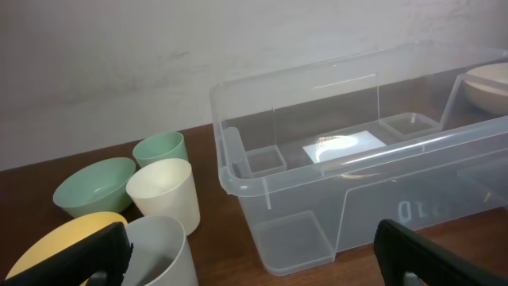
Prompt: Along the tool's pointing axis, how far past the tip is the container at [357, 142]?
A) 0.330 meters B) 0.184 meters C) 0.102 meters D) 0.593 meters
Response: A

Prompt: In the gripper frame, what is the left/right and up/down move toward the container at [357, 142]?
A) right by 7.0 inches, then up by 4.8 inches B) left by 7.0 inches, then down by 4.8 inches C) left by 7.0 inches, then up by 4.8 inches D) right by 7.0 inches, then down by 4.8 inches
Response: D

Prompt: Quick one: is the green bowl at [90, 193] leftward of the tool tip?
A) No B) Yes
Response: B

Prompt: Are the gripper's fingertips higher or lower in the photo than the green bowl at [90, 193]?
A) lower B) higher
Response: A

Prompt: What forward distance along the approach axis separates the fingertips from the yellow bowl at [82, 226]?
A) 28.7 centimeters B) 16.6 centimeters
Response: B

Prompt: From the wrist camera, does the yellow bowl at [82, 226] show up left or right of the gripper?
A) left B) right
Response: A

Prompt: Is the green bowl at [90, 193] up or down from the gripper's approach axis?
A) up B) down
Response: B

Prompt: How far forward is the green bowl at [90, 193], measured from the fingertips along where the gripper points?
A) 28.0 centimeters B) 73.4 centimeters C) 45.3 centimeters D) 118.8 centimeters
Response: A

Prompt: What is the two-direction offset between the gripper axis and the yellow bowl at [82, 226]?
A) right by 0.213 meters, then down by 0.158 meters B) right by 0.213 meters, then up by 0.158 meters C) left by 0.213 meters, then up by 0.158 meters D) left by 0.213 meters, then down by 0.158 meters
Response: D

